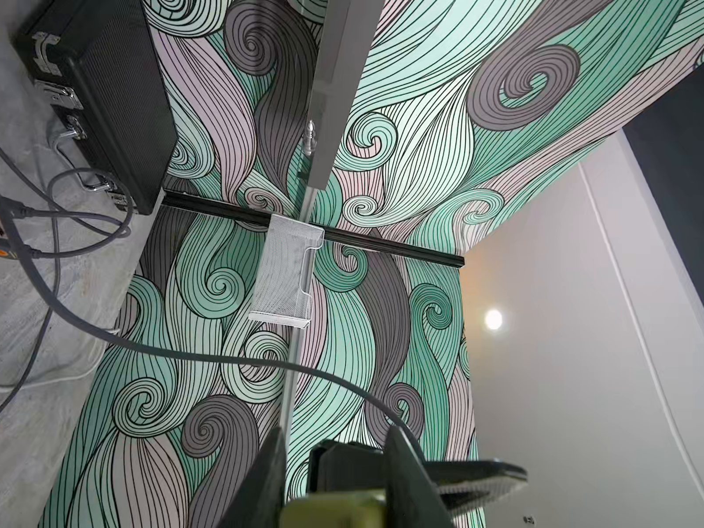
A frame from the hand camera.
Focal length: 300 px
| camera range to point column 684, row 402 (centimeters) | 129.8 |
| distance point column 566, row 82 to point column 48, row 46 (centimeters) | 74.3 |
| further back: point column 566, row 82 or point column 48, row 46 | point column 566, row 82 |
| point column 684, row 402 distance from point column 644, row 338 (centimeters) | 26.1 |
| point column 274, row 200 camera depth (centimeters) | 84.5 |
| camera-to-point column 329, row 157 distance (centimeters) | 49.5 |
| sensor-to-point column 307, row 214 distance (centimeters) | 83.4 |
